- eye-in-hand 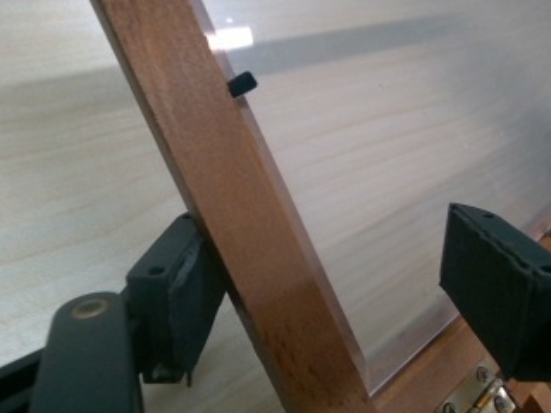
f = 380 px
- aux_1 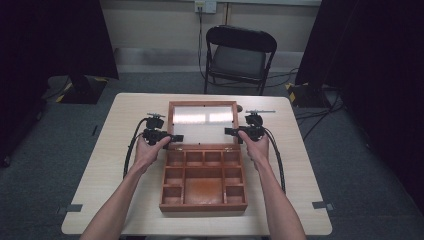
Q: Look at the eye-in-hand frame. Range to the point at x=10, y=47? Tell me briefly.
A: Depth: 15.7 cm.
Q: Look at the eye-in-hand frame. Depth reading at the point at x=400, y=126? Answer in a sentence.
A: It's about 21.2 cm away.
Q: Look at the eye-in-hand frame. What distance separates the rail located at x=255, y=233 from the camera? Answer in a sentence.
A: The rail located at x=255, y=233 sits about 7.8 cm away.
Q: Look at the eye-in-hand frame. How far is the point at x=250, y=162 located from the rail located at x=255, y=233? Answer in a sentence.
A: I get 1.6 cm.
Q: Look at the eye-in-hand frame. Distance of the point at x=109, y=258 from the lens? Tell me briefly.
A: Roughly 13.3 cm.
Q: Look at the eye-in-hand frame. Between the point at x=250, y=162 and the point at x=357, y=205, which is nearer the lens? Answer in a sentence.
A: The point at x=250, y=162 is the nearer one.
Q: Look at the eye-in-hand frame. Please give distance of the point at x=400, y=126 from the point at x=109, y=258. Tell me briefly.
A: Roughly 16.5 cm in a straight line.
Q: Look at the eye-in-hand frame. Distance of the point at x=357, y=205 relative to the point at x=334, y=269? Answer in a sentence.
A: My estimate is 3.6 cm.
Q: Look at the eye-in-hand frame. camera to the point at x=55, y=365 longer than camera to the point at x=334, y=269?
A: No.
